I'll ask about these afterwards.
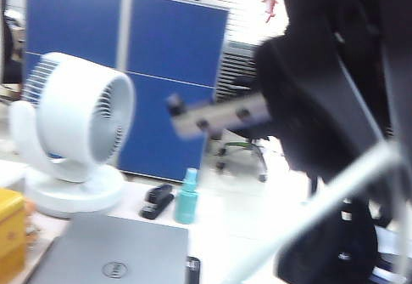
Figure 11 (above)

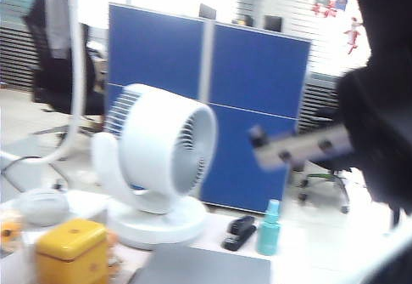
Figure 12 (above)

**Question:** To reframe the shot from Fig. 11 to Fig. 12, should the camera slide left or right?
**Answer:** left

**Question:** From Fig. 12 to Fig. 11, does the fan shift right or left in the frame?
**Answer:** left

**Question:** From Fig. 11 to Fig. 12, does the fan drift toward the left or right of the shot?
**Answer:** right

